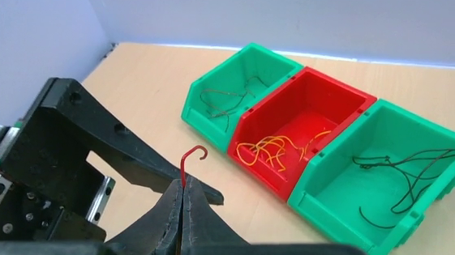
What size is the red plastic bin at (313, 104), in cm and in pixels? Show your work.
Real size ≈ 18.0 cm
Edges: (251, 172), (334, 79)
Size in the image = sqrt((334 - 251)^2 + (172 - 79)^2) = 125 px
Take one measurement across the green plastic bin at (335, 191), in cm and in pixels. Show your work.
Real size ≈ 18.1 cm
Edges: (327, 235), (428, 121)
Size in the image = sqrt((428 - 327)^2 + (235 - 121)^2) = 152 px
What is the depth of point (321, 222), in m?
0.374
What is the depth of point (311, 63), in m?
0.616
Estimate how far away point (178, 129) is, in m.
0.581
